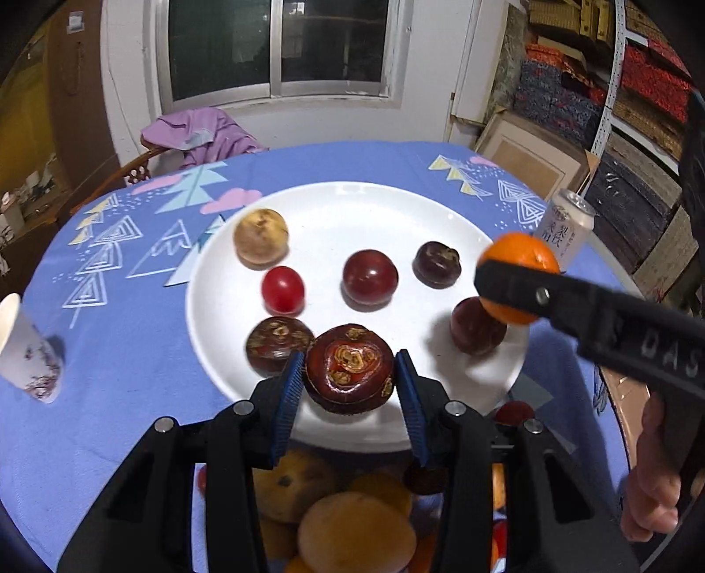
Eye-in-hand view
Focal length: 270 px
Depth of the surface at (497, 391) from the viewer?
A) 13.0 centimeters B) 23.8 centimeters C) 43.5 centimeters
A
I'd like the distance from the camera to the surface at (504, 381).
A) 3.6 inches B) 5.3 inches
B
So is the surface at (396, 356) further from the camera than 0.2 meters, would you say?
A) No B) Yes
A
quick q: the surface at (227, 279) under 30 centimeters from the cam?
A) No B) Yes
B
